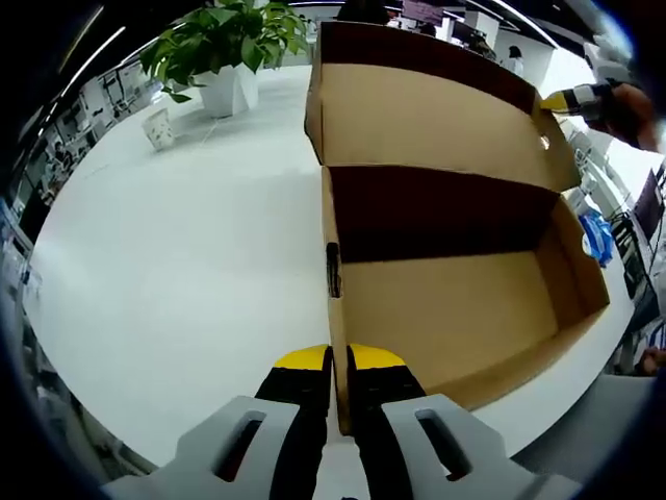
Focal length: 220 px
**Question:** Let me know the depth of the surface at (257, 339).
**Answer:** 164 mm.

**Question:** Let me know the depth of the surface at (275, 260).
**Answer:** 204 mm.

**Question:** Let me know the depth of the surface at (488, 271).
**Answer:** 202 mm.

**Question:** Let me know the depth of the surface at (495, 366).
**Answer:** 146 mm.

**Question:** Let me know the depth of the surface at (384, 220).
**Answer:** 188 mm.

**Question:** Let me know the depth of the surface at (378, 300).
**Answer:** 181 mm.

